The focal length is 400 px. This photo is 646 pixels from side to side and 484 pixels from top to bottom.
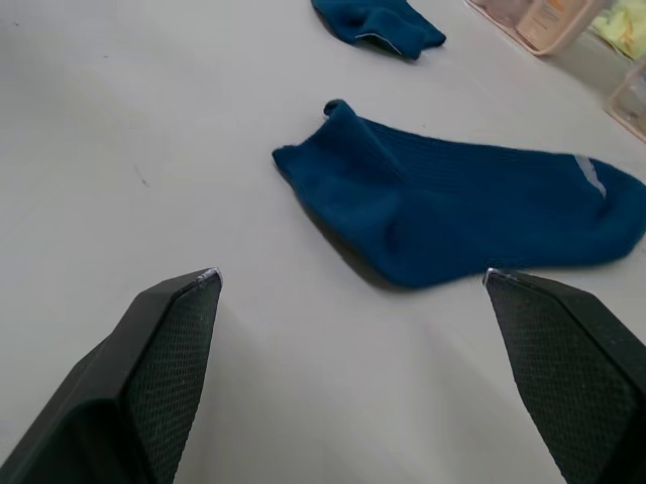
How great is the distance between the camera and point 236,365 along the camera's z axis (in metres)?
0.11

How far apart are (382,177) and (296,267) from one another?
0.06 metres

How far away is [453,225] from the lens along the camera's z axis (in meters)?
0.17

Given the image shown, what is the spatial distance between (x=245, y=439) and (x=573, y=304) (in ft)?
0.26

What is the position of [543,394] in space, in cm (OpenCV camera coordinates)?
(4.4, 3.0, 7.7)

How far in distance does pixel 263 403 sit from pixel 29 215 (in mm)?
87

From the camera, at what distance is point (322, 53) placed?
225mm

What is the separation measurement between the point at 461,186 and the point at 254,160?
0.10 metres

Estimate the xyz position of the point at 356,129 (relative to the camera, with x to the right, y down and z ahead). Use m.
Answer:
(0.016, -0.050, 0.172)

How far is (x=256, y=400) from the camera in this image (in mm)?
106

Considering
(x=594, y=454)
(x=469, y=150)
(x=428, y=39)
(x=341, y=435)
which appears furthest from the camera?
(x=428, y=39)

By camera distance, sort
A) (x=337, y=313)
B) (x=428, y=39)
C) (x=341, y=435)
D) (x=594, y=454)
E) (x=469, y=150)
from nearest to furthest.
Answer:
(x=594, y=454)
(x=341, y=435)
(x=337, y=313)
(x=469, y=150)
(x=428, y=39)

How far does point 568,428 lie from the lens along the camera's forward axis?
69 mm

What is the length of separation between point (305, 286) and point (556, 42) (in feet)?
1.15

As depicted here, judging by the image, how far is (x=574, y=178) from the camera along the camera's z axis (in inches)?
9.15

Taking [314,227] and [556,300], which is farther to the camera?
[314,227]

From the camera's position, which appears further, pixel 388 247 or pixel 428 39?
pixel 428 39

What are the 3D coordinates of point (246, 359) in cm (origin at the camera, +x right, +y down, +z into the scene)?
(-2.1, 3.3, 11.2)

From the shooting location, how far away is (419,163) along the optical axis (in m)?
0.19

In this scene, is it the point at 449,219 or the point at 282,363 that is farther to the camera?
the point at 449,219

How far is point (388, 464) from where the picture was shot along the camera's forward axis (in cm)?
10.8

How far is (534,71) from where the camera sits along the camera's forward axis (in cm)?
32.9
